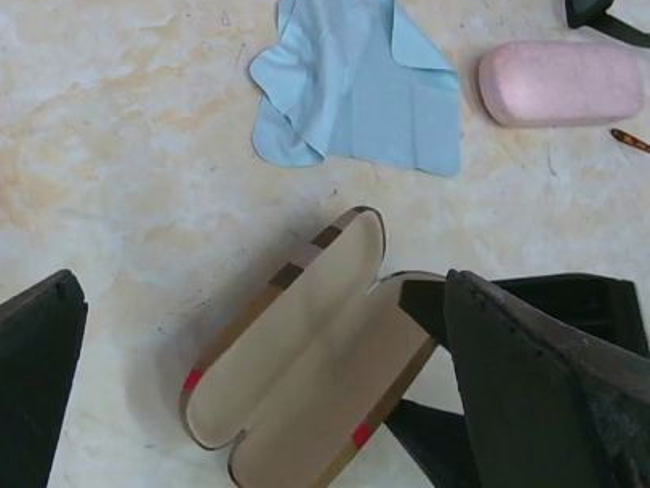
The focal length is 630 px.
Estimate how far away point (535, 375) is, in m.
0.10
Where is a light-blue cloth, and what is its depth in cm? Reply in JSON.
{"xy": [354, 82], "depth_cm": 42.5}
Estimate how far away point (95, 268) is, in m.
0.33
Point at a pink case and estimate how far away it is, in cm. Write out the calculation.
Location: (535, 82)
Edge pixels: (561, 42), (561, 125)
Size in the image = 125 - 42 = 83 px
Physical size: about 6.2 cm
Distance = focal length * physical size / size in the image = 630 * 6.2 / 83 = 47.1 cm
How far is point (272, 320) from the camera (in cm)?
31.8
